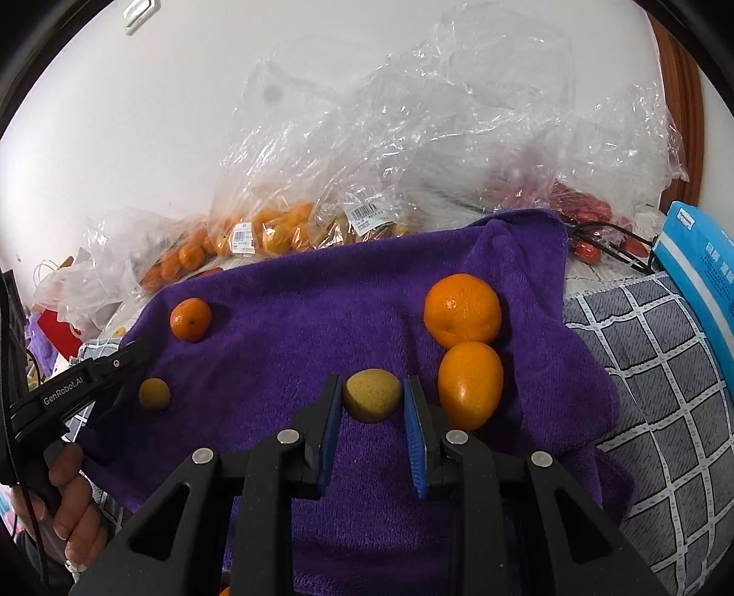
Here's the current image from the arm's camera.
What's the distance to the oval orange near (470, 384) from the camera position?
Roughly 113 millimetres
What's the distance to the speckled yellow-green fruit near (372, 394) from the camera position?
Roughly 108 millimetres
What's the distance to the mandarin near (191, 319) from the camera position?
Roughly 205 millimetres
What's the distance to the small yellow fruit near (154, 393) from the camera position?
Roughly 158 millimetres
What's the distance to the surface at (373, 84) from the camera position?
Roughly 224 millimetres
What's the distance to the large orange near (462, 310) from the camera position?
Roughly 133 millimetres
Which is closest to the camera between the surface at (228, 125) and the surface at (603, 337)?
The surface at (603, 337)
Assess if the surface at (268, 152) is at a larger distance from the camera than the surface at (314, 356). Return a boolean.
True
